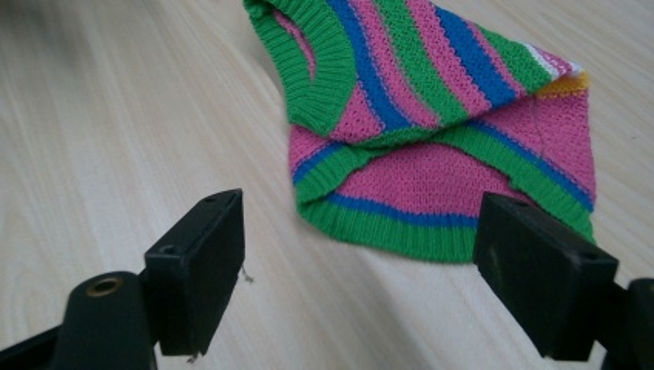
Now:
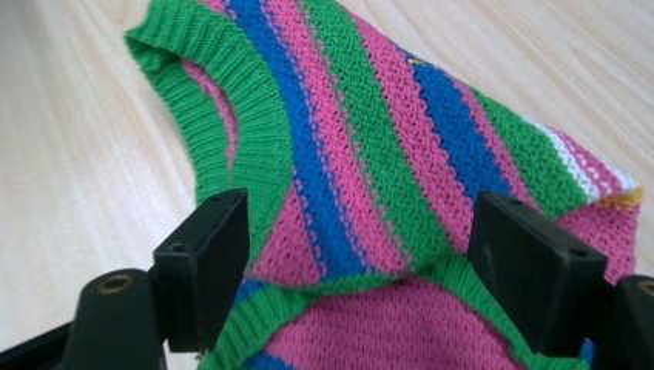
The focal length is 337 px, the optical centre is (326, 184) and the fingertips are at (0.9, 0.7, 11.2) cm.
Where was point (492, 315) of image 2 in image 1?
[496, 162]
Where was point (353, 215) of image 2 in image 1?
[399, 99]
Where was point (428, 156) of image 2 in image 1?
[447, 61]
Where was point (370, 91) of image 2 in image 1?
[407, 24]
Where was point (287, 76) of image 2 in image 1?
[350, 19]
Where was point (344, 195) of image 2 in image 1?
[392, 90]
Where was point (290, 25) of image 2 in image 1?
out of view
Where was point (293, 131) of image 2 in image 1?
[355, 52]
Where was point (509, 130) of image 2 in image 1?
[499, 44]
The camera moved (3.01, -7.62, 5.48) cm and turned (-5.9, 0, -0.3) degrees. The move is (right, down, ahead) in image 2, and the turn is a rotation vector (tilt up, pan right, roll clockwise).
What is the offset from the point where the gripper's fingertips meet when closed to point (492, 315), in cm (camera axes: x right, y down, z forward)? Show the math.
Match in image 1: (496, 162)
Lens distortion: small
Corrected for the turn = (496, 162) rotated by (5.9, 0, 0.3) degrees = (498, 128)
Disparity in y = 128 - 315 = -187 px
Pixels from centre = 128 - 184 = -56 px
Depth = (focal length * move down - pixels from centre * move ahead) / disparity = (337 * (-7.62) - (-56) * 5.48) / (-187) = (-2567.94 - (-306.88)) / (-187) = -2261.06 / (-187) = 12.1 cm
Right of the camera = (x - centre x) * depth / focal length = (492 - 326) * 12.1 / 337 = 6.0 cm
Down from the camera = (y - centre y) * depth / focal length = (315 - 184) * 12.1 / 337 = 4.7 cm
Offset = (right, down, depth) - fingertips = (6.0, 4.7, 12.1) - (0.9, 0.7, 11.2) = (5.1, 4.0, 0.9) cm
Is that point where the fingertips would close? no
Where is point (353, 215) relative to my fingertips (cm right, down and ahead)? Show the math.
Match in image 1: (399, 99)
Lens distortion: small
Corrected for the turn = (399, 99) rotated by (5.9, 0, 0.3) degrees = (402, 61)
Disparity in y = 61 - 215 = -154 px
Pixels from centre = 61 - 184 = -123 px
Depth = (focal length * move down - pixels from centre * move ahead) / disparity = (337 * (-7.62) - (-123) * 5.48) / (-154) = (-2567.94 - (-674.04)) / (-154) = -1893.9 / (-154) = 12.3 cm
Right of the camera = (x - centre x) * depth / focal length = (353 - 326) * 12.3 / 337 = 1.0 cm
Down from the camera = (y - centre y) * depth / focal length = (215 - 184) * 12.3 / 337 = 1.1 cm
Offset = (right, down, depth) - fingertips = (1.0, 1.1, 12.3) - (0.9, 0.7, 11.2) = (0.1, 0.4, 1.1) cm
Is that point where the fingertips would close? maybe
